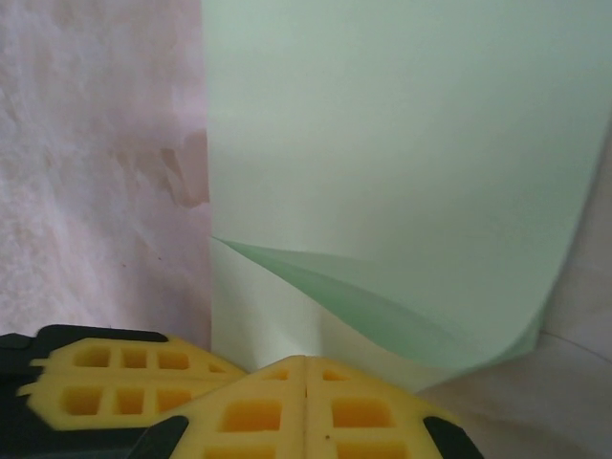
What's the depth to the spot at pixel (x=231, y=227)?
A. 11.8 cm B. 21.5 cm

A

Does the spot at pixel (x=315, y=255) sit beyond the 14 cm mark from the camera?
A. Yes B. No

B

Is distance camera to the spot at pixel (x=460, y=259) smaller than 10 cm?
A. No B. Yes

B

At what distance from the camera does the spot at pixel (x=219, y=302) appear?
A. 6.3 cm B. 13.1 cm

B

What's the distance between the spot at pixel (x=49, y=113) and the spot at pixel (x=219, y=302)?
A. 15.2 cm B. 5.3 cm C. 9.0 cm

A

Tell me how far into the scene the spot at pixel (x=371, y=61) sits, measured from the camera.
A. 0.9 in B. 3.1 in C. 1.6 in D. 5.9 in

B

